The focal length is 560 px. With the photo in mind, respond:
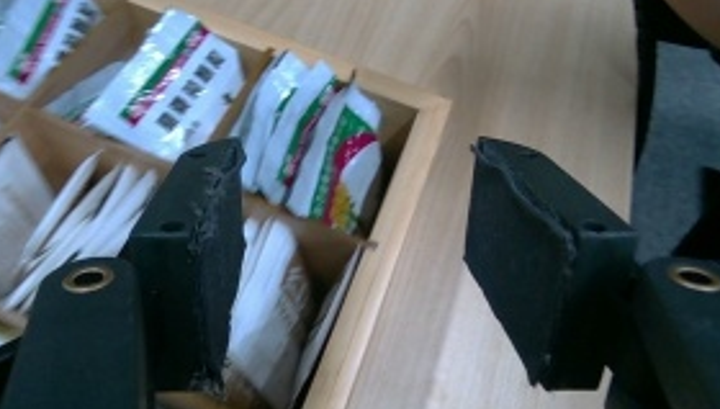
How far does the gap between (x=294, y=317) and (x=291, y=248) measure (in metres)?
0.026

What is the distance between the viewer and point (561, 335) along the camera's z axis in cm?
7.1

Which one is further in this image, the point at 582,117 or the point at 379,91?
the point at 582,117

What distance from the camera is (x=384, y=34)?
0.362 meters

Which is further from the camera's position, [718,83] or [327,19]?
[718,83]

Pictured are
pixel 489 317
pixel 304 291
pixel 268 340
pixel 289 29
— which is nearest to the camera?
pixel 268 340

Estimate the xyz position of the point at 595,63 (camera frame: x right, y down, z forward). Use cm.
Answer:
(15.7, -9.5, 38.4)

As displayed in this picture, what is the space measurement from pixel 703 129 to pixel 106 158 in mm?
1453

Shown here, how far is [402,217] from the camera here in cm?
20.4

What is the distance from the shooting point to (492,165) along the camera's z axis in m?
0.087

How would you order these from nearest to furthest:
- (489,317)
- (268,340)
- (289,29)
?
(268,340), (489,317), (289,29)

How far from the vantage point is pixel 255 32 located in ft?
0.784

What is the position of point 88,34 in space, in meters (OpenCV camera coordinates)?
(-0.115, -0.072, 0.227)

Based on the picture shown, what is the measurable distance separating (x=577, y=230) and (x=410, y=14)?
339 millimetres

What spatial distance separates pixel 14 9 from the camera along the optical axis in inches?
8.55

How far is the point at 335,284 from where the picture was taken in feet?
0.663

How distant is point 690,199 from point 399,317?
117.5 centimetres

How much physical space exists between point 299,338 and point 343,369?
43 millimetres

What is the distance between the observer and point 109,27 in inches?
9.24

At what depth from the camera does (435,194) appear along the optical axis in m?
0.304

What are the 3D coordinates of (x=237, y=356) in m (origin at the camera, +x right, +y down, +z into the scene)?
(-0.039, 0.048, 0.176)

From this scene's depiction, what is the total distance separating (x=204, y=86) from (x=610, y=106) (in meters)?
0.263

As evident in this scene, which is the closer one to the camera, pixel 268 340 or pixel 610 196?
pixel 268 340
